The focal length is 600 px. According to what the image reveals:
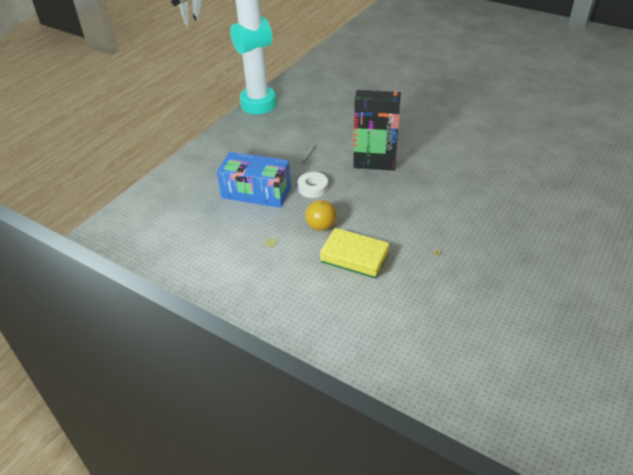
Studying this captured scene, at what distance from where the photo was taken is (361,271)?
3.541 ft

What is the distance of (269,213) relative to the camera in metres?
1.215

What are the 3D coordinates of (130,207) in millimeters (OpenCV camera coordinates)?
(-383, -61, 1239)

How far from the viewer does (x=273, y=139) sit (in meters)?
1.403

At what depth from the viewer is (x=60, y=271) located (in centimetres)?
76.9

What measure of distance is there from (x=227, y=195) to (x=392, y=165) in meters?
0.356

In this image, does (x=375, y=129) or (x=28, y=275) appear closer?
(x=28, y=275)

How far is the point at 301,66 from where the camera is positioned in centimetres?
165.6

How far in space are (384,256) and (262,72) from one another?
1.972ft

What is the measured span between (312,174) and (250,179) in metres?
0.147

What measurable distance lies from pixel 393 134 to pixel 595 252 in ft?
1.468

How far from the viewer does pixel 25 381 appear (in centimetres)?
198.8

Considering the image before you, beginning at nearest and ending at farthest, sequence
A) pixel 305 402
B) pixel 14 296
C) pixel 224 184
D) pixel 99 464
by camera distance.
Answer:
pixel 305 402
pixel 14 296
pixel 224 184
pixel 99 464

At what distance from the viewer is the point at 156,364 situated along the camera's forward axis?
30.91 inches

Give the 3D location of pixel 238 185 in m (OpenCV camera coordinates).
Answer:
(-0.157, -0.104, 1.214)

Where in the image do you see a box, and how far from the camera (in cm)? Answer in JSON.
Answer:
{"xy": [376, 129], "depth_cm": 123.8}

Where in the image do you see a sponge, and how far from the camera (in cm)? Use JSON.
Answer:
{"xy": [354, 252], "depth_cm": 108.7}

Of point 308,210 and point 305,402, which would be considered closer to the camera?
point 305,402

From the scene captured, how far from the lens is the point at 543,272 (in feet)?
3.537
